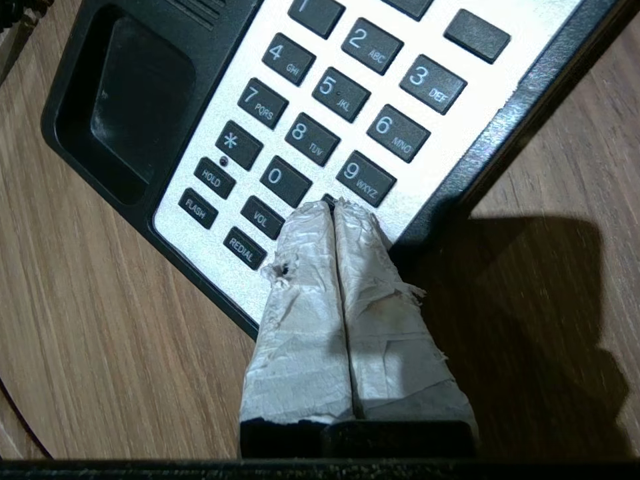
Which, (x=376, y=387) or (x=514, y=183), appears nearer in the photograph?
(x=376, y=387)

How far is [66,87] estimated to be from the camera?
0.168 meters

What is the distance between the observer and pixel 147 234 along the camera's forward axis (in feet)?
0.529

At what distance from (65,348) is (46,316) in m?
0.020

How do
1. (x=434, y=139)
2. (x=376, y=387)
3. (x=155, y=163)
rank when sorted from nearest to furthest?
(x=376, y=387) → (x=434, y=139) → (x=155, y=163)

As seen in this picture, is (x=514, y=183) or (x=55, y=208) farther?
(x=55, y=208)

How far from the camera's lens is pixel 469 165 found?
12.1 centimetres

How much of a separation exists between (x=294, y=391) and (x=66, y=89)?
16.2 centimetres

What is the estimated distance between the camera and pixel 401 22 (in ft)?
0.401

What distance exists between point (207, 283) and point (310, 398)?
9.2 centimetres

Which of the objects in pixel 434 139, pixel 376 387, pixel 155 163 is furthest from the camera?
pixel 155 163

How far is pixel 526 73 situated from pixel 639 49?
0.057 m

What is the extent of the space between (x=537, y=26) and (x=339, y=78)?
0.052m

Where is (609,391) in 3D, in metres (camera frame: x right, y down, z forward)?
(0.093, 0.049, 0.142)

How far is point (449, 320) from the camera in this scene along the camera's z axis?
0.516 feet

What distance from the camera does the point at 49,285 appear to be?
8.47 inches

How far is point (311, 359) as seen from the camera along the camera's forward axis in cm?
7.8

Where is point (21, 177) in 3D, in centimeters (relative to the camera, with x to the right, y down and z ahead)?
(-16.0, -3.3, 21.9)

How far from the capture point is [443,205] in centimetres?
12.5

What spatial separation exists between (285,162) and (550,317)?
0.335 ft

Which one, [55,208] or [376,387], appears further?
[55,208]

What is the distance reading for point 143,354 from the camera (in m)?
0.197

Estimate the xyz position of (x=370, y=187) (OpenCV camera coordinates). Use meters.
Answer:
(0.015, -0.015, 0.129)
